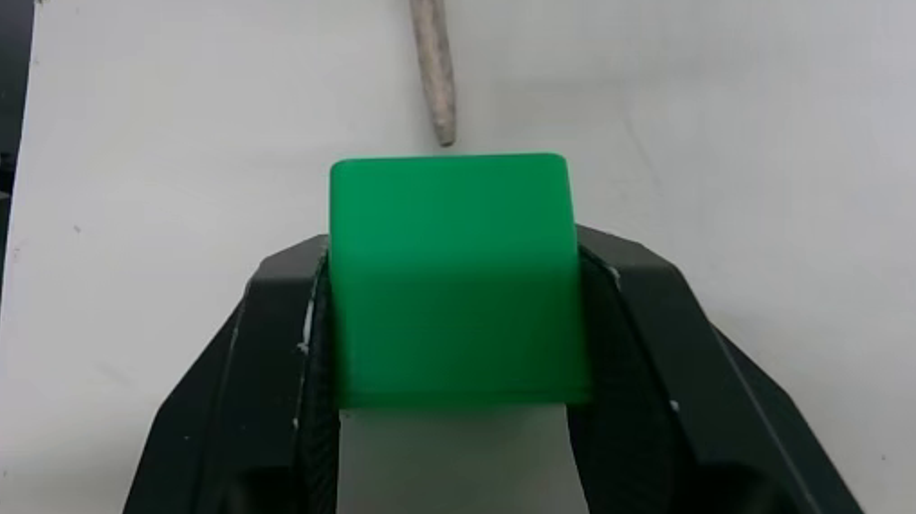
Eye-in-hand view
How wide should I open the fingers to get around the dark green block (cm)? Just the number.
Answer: 2.7
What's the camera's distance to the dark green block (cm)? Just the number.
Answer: 7.8
